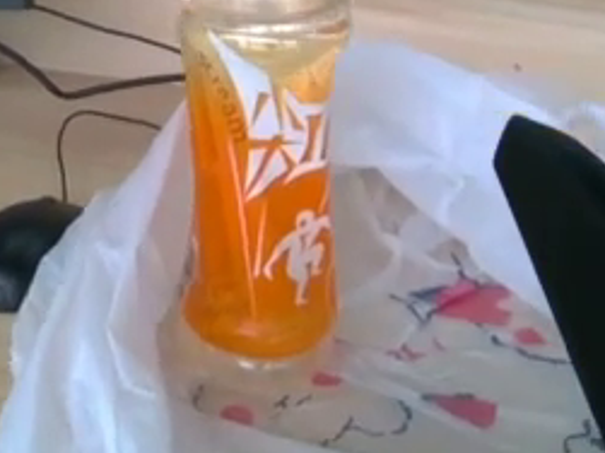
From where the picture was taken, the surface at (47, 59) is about 27.1 inches away.
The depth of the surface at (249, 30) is 11.0 inches.
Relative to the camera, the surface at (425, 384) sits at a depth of 14.8 inches.
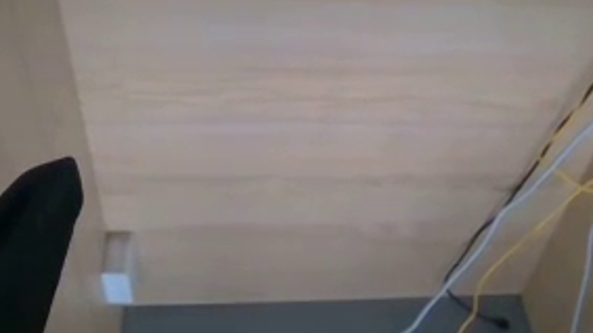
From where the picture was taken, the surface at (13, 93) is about 24.9 inches away.
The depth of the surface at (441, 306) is 50.9 inches.
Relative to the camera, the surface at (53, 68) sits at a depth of 31.0 inches.
